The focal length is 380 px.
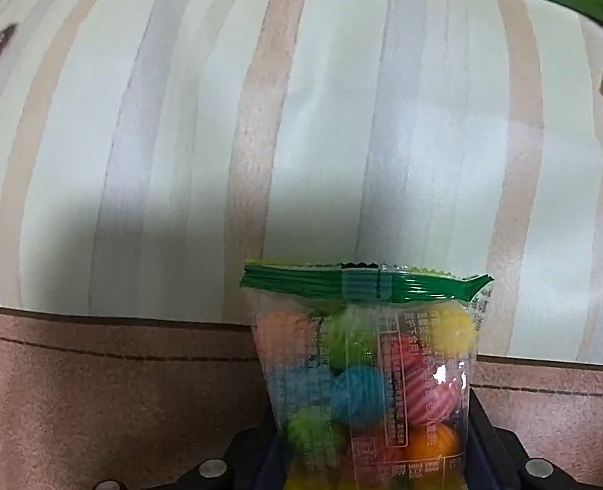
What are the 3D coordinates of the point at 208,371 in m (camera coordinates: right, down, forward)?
(-0.035, 0.044, 0.126)

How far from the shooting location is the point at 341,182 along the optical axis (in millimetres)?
132

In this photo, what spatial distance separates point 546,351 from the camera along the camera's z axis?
11.8 cm

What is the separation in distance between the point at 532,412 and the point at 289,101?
155mm

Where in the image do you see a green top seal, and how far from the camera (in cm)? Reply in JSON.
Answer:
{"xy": [367, 285], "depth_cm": 9.9}

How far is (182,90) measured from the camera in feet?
0.47

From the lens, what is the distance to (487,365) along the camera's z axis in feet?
0.39

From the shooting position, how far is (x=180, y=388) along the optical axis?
0.13m

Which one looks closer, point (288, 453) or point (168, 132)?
point (288, 453)

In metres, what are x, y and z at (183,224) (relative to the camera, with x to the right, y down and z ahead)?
(-0.045, -0.008, 0.136)

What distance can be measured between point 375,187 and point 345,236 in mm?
21

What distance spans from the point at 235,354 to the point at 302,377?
0.04m

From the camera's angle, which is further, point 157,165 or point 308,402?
point 157,165

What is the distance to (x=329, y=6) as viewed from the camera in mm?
144

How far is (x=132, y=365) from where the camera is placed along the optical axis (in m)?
0.13

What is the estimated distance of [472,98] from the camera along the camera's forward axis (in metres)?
0.13

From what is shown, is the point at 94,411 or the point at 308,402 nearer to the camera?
the point at 308,402

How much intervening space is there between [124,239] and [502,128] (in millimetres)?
155
